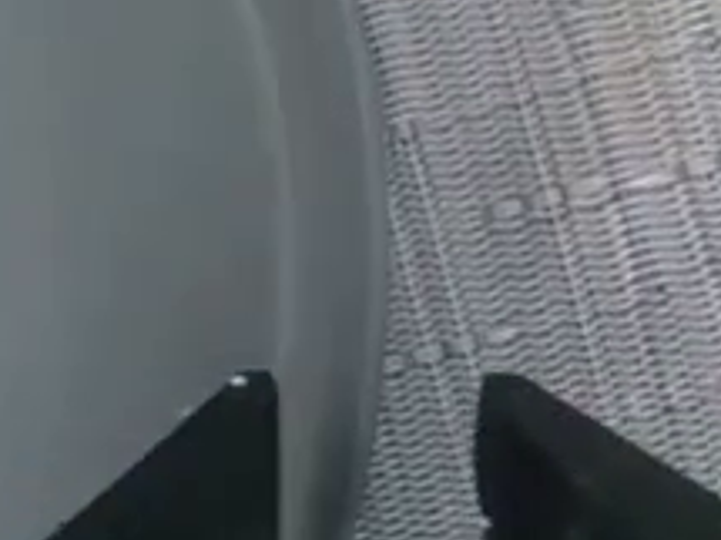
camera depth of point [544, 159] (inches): 4.5
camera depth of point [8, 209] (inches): 4.8
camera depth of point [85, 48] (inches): 4.8
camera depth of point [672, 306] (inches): 4.4
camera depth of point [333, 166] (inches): 4.6
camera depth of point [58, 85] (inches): 4.8
